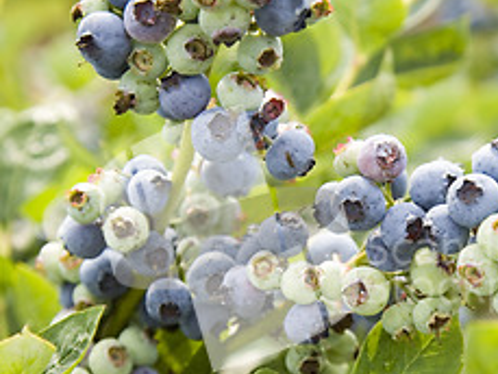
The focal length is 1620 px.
Give your best guess for how wide the ripe blue blueberry located at x=105, y=44 is. Use centimetres. 1.4 centimeters
How much distance separates the camera from the cluster of blueberry located at x=194, y=14, in centimetres? 33.9 centimeters
What distance separates the ripe blue blueberry located at x=105, y=44 from the camera, in centimetres? 34.2 centimeters
